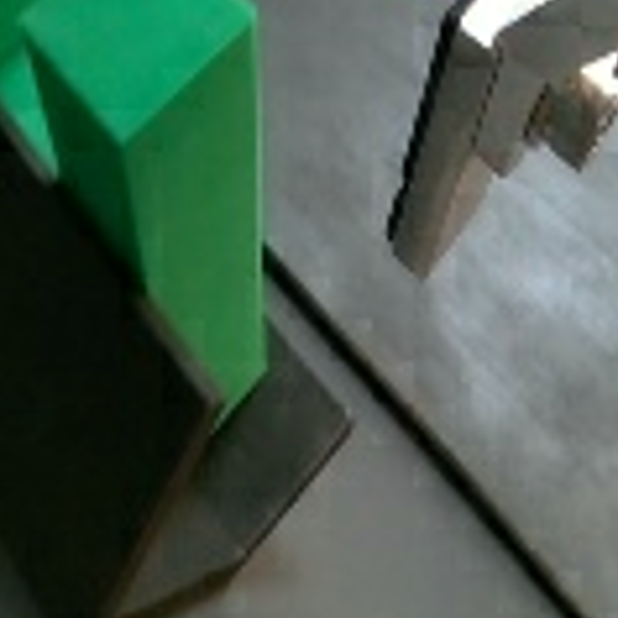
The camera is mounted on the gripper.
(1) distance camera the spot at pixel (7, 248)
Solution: Approx. 162 mm
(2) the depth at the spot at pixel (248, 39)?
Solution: Approx. 137 mm
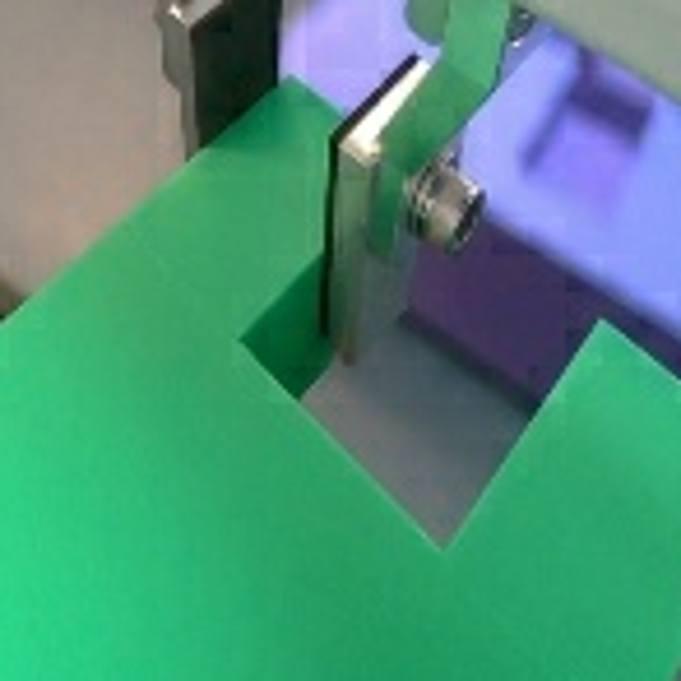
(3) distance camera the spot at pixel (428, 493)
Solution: Approx. 254 mm
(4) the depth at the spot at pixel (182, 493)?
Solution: Approx. 109 mm
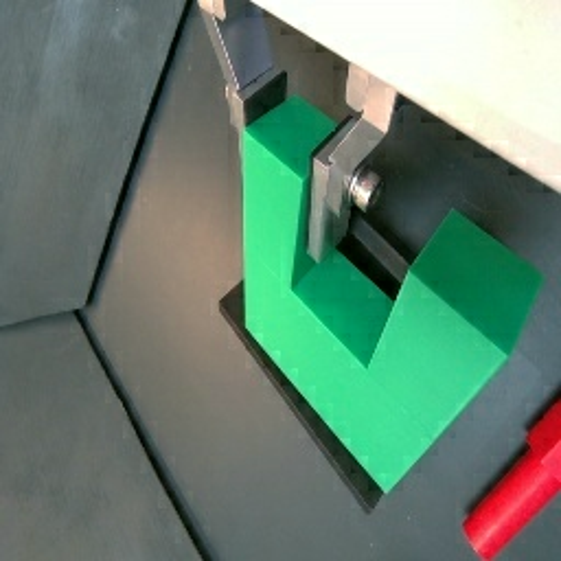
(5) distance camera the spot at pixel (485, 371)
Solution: Approx. 92 mm
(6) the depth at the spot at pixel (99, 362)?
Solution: Approx. 331 mm
